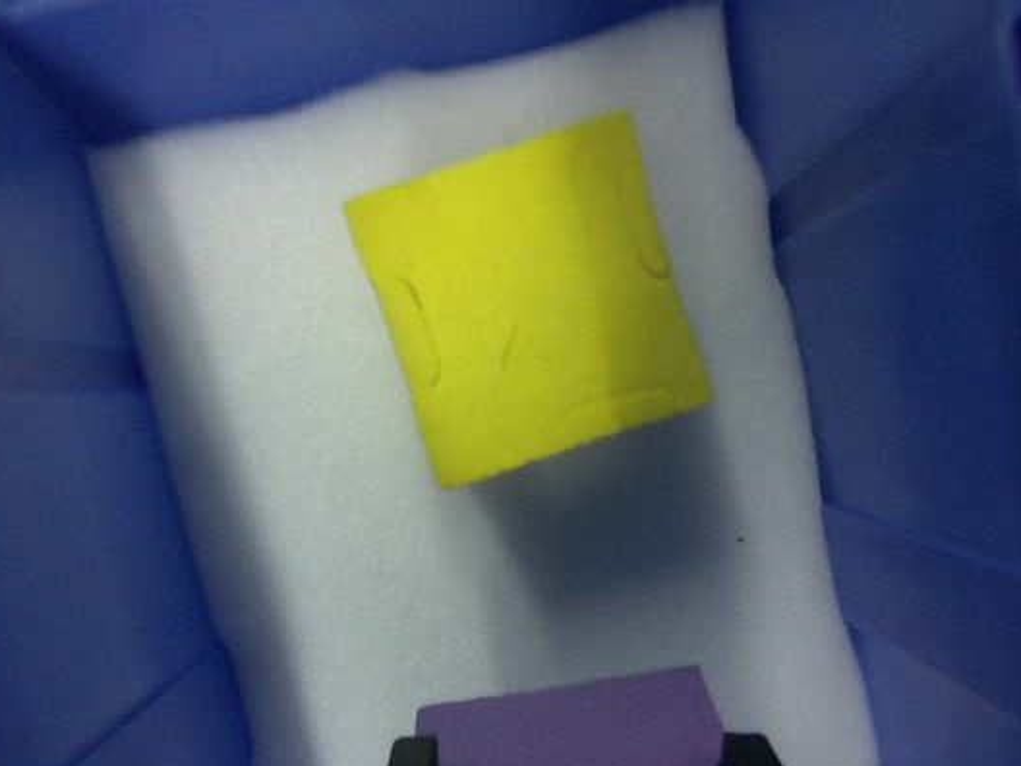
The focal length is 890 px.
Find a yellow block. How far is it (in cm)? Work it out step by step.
Position in the image: (517, 262)
Endpoints: (485, 157), (580, 443)
Span in the image = sqrt((580 - 485)**2 + (443 - 157)**2) = 301 px
Physical span ~ 6.6 cm
Distance = focal length * physical span / span in the image = 890 * 6.6 / 301 = 19.5 cm
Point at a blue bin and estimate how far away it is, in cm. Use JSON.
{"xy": [62, 701], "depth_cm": 17.8}
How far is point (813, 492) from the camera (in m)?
0.249
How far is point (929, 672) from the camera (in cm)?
19.8
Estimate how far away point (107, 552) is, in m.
0.209
